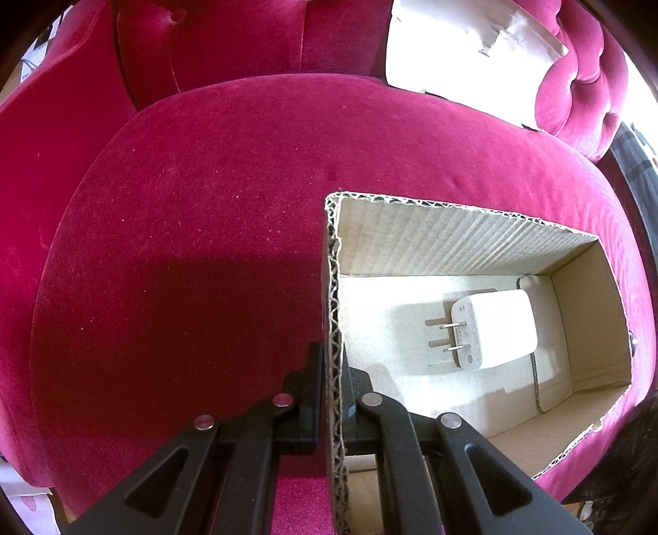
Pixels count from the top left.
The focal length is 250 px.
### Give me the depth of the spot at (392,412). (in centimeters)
7.2 centimeters

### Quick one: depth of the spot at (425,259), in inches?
5.1 inches

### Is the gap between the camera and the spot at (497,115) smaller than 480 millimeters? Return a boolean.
true

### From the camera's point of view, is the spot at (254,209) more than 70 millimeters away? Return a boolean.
true

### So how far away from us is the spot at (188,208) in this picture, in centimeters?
15.7 centimeters

